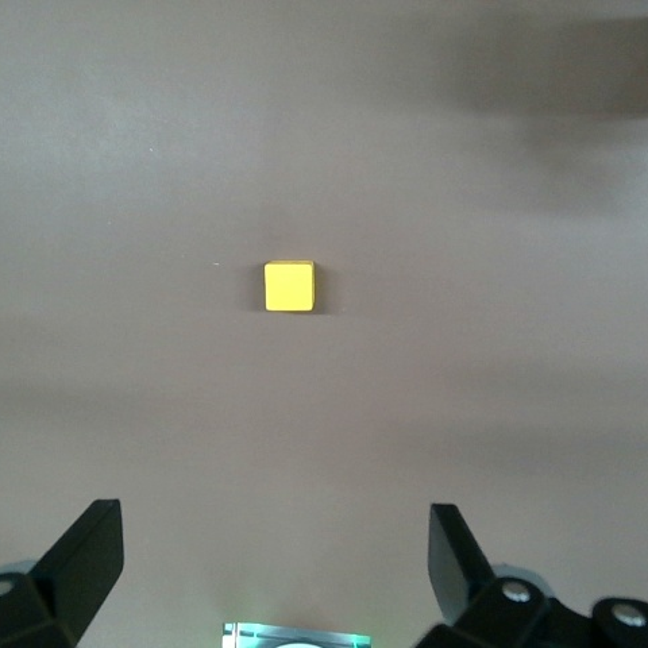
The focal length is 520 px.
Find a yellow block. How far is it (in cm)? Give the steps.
Pixel: (289, 280)
Opposite edges: (289, 261), (289, 311)
Size in pixels = 311 − 261 = 50 px
Actual size ≈ 5.3 cm
Distance from the camera = focal length × actual size / size in pixels = 520 × 5.3 / 50 = 55.1 cm
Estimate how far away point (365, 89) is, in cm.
55.4
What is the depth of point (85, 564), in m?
0.126
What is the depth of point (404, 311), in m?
0.598
